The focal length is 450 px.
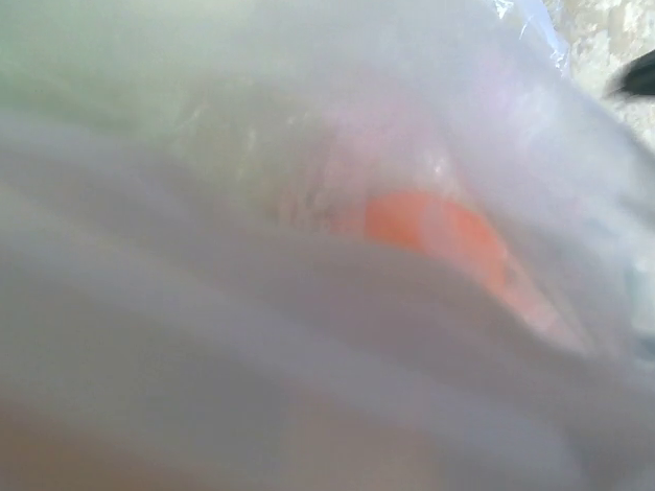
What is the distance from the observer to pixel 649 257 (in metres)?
0.303

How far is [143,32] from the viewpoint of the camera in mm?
142

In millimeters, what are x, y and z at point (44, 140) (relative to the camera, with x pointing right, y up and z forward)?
(-78, 29, 134)

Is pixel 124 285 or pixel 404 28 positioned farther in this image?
pixel 404 28

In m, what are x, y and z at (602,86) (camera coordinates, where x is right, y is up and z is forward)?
(0.166, 0.097, 0.254)

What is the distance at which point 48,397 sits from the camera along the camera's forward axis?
0.413ft

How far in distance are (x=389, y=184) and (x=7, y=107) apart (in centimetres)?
12.5

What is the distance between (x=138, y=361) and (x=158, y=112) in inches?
3.00

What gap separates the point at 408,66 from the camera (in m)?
0.185

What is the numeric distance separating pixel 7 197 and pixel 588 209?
0.917ft

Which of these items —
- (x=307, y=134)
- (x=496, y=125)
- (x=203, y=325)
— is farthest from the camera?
(x=496, y=125)

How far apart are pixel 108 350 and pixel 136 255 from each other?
2.8 centimetres

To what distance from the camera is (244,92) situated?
0.520ft

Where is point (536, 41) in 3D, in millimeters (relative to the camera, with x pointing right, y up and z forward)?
(108, 105, 220)

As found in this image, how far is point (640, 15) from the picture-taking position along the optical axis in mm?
262

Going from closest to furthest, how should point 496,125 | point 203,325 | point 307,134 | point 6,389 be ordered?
1. point 6,389
2. point 203,325
3. point 307,134
4. point 496,125

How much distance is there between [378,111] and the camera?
18.1cm

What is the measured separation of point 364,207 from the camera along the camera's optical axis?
0.592 ft

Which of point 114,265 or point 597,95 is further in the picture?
point 597,95

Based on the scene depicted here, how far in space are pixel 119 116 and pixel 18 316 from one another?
6.2cm

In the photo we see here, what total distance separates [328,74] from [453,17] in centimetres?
6.9

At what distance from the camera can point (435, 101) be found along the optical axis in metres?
0.193

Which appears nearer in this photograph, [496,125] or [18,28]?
[18,28]
